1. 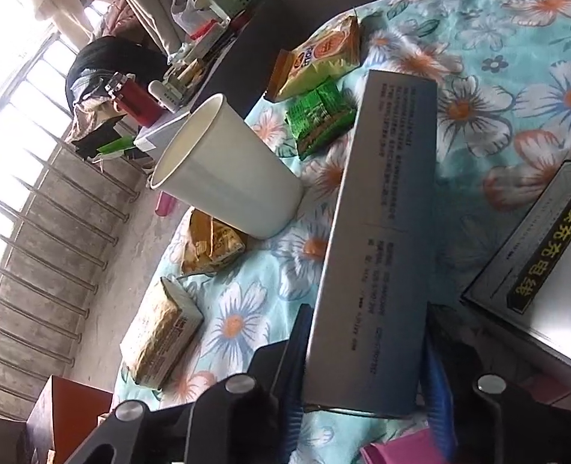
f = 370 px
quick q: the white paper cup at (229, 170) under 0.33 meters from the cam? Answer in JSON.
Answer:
{"estimate": true}
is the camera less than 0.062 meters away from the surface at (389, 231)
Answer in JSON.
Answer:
{"estimate": false}
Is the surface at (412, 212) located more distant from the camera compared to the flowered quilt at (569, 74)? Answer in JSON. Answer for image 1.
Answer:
{"estimate": false}
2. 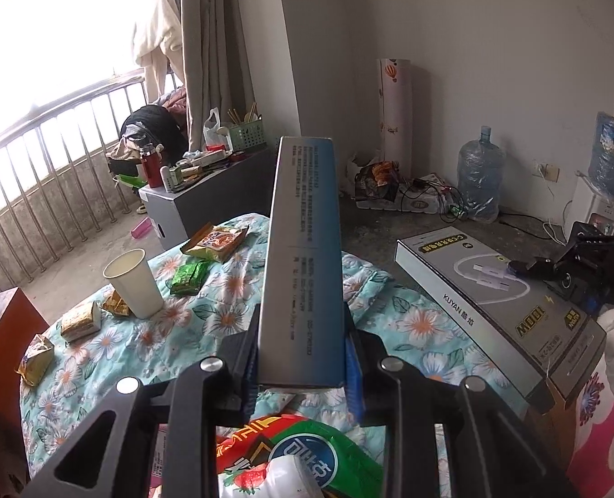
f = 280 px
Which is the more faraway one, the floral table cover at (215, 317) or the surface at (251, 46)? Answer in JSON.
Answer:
{"estimate": "surface at (251, 46)"}
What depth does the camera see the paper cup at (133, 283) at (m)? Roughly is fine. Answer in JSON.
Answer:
{"estimate_m": 0.32}
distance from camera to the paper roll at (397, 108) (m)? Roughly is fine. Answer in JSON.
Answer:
{"estimate_m": 1.26}
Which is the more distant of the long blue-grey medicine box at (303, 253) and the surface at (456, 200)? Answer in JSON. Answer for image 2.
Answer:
{"estimate": "surface at (456, 200)"}
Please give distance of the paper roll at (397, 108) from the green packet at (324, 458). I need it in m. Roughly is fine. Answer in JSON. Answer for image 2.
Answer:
{"estimate_m": 1.48}
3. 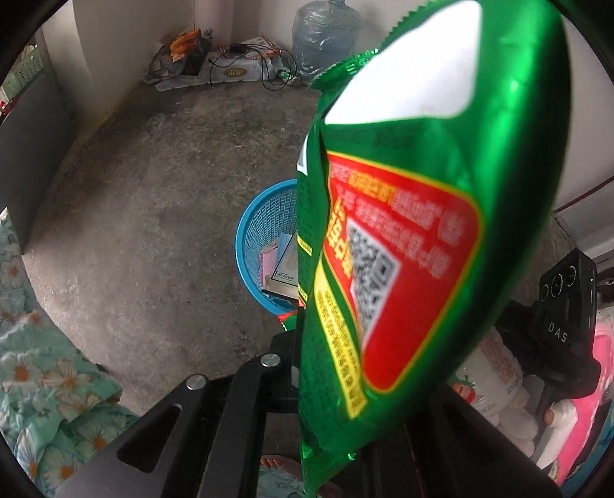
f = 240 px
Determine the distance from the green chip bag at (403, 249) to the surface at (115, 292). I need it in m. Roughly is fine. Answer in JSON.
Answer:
{"estimate_m": 0.66}
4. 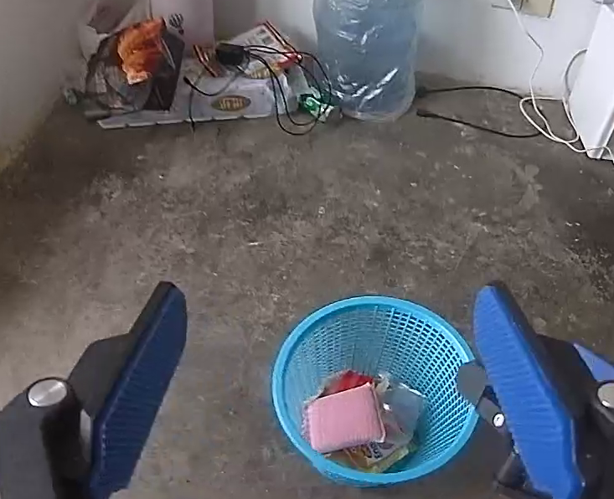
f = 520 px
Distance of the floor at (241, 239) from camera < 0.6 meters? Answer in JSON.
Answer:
{"estimate": false}
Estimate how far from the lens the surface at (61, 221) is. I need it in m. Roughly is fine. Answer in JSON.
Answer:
{"estimate_m": 1.02}
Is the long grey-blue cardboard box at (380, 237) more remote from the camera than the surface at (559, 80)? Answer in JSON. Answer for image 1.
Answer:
{"estimate": false}
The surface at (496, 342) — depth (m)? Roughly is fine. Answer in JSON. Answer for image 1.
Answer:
{"estimate_m": 0.12}
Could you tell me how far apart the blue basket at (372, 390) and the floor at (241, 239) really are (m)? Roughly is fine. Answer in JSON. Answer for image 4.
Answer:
{"estimate_m": 0.43}
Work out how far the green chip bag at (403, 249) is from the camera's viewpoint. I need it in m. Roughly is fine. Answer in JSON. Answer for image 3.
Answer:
{"estimate_m": 0.04}
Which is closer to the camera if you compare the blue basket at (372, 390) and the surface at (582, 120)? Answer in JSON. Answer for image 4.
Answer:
{"estimate": "blue basket at (372, 390)"}
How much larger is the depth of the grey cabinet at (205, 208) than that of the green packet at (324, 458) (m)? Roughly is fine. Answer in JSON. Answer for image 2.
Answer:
{"estimate_m": 0.89}
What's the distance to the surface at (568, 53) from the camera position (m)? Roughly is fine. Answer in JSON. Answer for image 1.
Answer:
{"estimate_m": 0.16}
